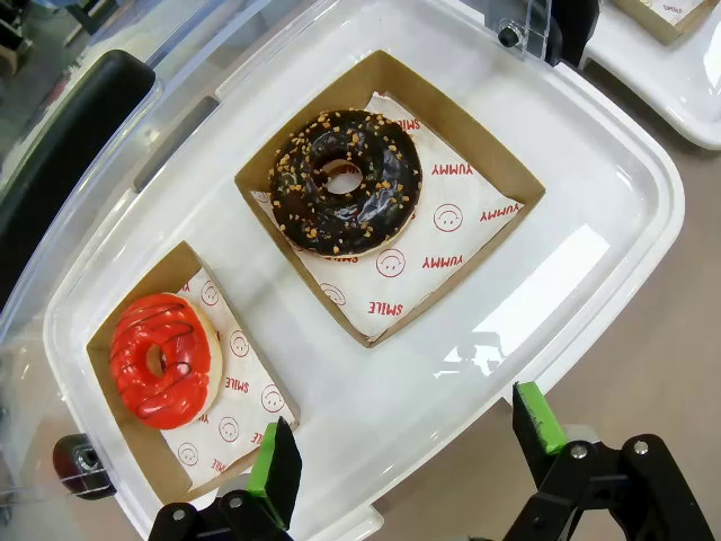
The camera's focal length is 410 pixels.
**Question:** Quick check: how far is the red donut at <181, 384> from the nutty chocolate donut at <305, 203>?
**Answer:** 13.9 centimeters.

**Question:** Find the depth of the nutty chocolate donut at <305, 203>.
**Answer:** 24.6 centimeters.

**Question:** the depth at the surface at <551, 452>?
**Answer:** 9.0 centimeters.

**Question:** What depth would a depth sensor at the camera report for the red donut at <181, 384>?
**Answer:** 24.0 centimeters.

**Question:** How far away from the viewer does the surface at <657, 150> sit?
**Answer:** 21.6 centimeters.

